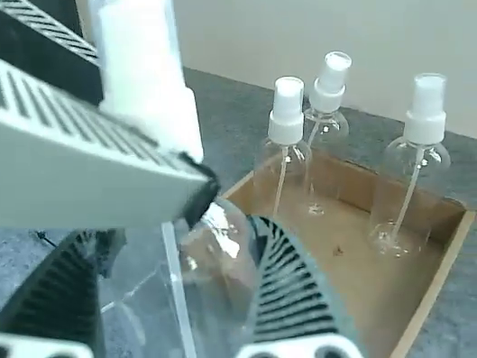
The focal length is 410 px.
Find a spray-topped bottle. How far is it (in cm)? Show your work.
Position in the image: (283, 160)
Endpoints: (262, 146), (309, 152)
Size in pixels = sqrt((309 - 262)**2 + (152 - 146)**2) = 47 px
True size ~ 3.3 cm
Depth = focal length * true size / size in pixels = 410 * 3.3 / 47 = 28.8 cm
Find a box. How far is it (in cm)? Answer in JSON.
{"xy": [388, 294], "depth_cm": 28.4}
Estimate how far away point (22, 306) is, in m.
0.08
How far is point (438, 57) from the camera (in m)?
0.42
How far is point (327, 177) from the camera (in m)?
0.35
